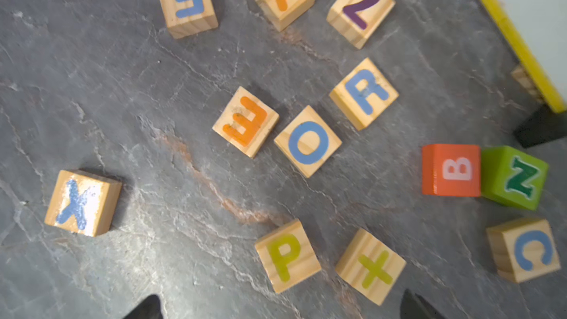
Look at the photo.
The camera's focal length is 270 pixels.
What's the sideways direction that gets the gripper in line with the block at (85, 194)?
=> left
Would a 10 cm forward shift leave the gripper's fingertips short of the block at (85, 194)?
=> no
